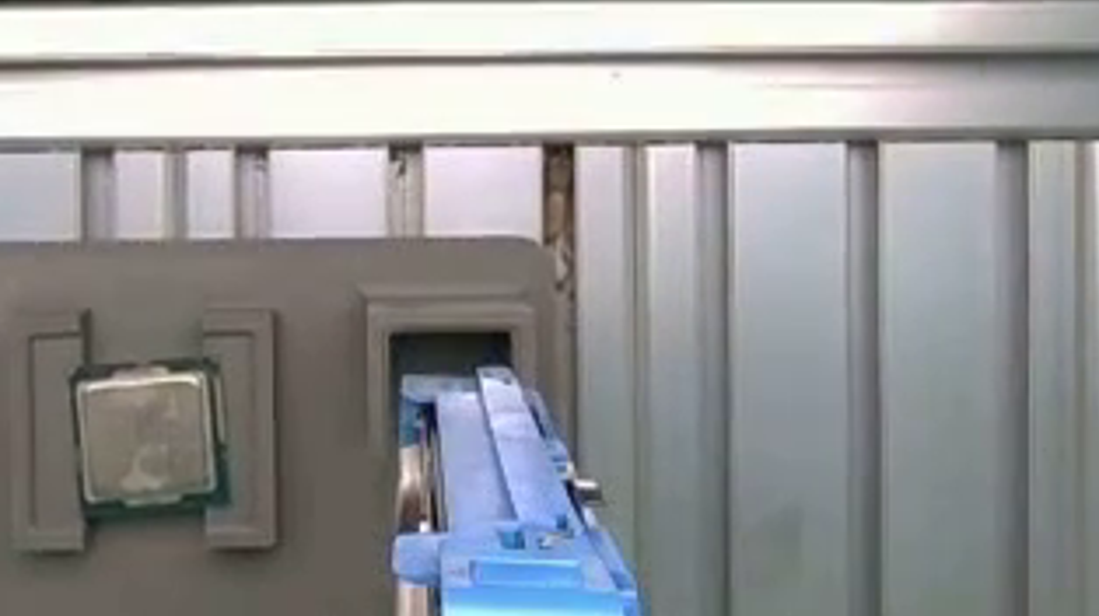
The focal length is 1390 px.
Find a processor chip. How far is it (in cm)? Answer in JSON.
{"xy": [152, 421], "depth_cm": 33.8}
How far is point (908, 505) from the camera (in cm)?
36.3
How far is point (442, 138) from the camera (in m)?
0.360
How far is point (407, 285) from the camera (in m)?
0.348
